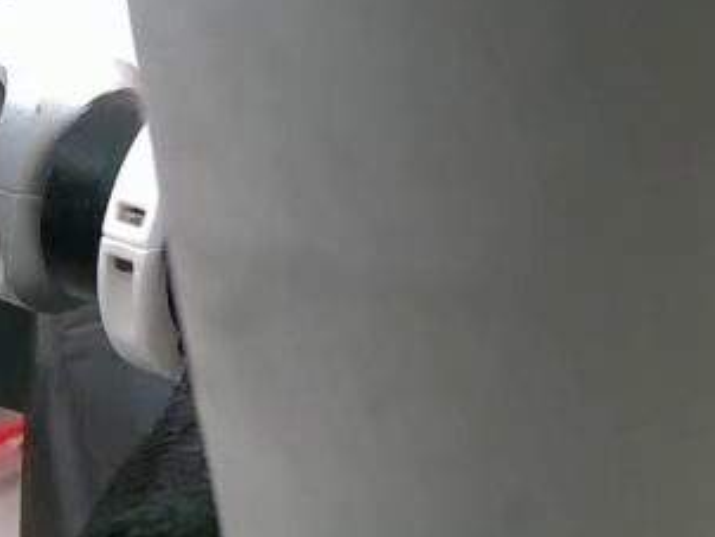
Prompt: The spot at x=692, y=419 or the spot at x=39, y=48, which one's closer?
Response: Pretty sure it's the spot at x=692, y=419.

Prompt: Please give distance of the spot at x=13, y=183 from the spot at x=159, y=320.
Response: Just about 5.0 cm.

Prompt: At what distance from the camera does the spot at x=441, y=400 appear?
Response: It's roughly 5.3 cm from the lens.

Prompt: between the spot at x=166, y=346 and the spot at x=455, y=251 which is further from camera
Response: the spot at x=166, y=346

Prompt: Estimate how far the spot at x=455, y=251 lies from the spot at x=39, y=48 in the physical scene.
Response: I get 20.2 cm.

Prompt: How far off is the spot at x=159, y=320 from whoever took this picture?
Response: It's 19.9 cm away.

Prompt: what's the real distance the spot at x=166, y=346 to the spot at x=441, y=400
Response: 15.4 cm

